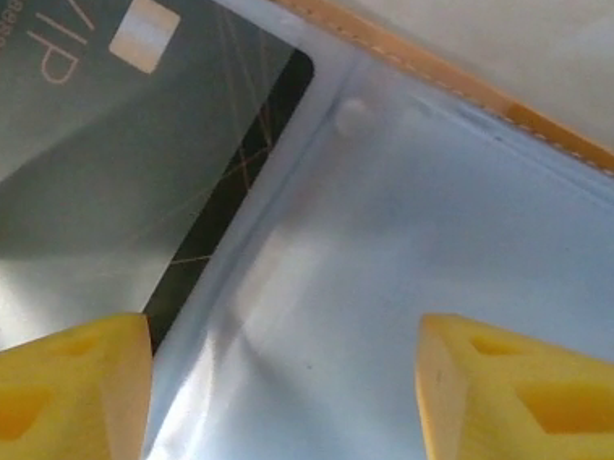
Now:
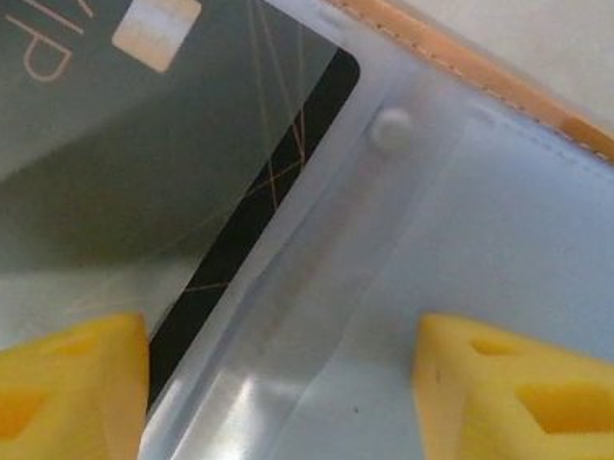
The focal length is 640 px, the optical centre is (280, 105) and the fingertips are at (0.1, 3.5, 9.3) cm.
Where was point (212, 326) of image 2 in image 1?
[198, 294]
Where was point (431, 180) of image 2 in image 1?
[386, 160]
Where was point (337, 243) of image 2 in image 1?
[303, 218]
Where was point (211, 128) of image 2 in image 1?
[190, 120]
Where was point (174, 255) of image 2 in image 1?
[162, 230]
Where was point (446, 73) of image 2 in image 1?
[397, 67]
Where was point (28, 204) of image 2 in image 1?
[45, 186]
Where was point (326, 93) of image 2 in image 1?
[286, 88]
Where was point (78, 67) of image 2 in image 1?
[83, 71]
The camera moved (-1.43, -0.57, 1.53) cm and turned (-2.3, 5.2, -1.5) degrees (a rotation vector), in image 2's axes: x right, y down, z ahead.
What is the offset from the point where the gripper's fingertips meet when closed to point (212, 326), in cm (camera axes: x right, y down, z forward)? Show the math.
Match in image 1: (198, 294)
Lens distortion: small
With the camera's turn undone = (198, 294) rotated by (2.3, -5.2, 1.5) degrees = (135, 266)
Parallax in x = 135 - 212 = -77 px
Pixels from centre = 135 - 280 = -145 px
Depth = (focal length * move right - pixels from centre * move ahead) / parallax = (640 * (-1.43) - (-145) * 1.53) / (-77) = (-915.2 - (-221.85)) / (-77) = -693.35 / (-77) = 9.0 cm
Right of the camera = (x - centre x) * depth / focal length = (212 - 280) * 9.0 / 640 = -1.0 cm
Down from the camera = (y - centre y) * depth / focal length = (326 - 105) * 9.0 / 640 = 3.1 cm
Offset = (right, down, depth) - fingertips = (-1.0, 3.1, 9.0) - (0.1, 3.5, 9.3) = (-1.1, -0.4, -0.3) cm
Between the fingers? yes
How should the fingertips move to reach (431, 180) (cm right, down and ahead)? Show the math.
Match in image 1: (386, 160)
Lens distortion: small
With the camera's turn undone = (386, 160) rotated by (2.3, -5.2, 1.5) degrees = (326, 136)
Parallax in x = 326 - 431 = -105 px
Pixels from centre = 326 - 280 = 46 px
Depth = (focal length * move right - pixels from centre * move ahead) / parallax = (640 * (-1.43) - 46 * 1.53) / (-105) = (-915.2 - 70.38) / (-105) = -985.58 / (-105) = 9.4 cm
Right of the camera = (x - centre x) * depth / focal length = (431 - 280) * 9.4 / 640 = 2.2 cm
Down from the camera = (y - centre y) * depth / focal length = (180 - 105) * 9.4 / 640 = 1.1 cm
Offset = (right, down, depth) - fingertips = (2.2, 1.1, 9.4) - (0.1, 3.5, 9.3) = (2.1, -2.4, 0.1) cm
Between the fingers? no
